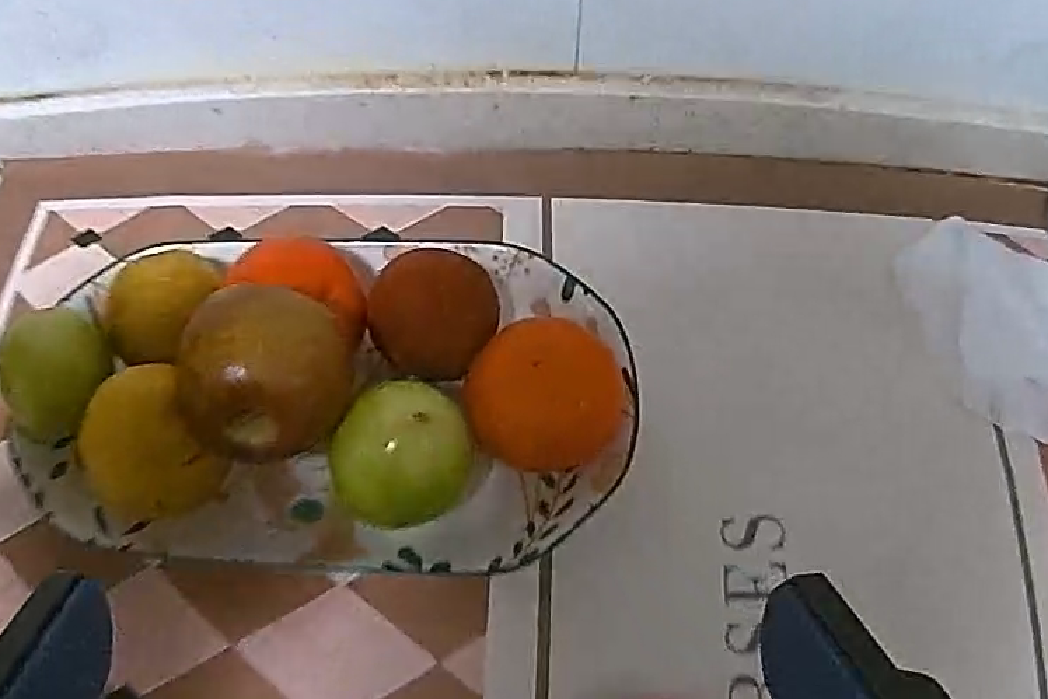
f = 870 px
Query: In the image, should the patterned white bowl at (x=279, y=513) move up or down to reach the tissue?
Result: Up
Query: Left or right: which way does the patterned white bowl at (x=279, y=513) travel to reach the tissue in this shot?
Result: Right
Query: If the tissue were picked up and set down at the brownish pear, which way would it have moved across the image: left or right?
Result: Left
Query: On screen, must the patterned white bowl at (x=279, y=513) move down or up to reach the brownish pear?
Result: Up
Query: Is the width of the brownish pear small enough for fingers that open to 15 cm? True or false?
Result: True
